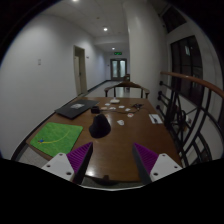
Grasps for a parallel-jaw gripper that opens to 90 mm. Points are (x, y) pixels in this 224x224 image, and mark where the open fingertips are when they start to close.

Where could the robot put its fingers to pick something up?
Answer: [[89, 123], [110, 119]]

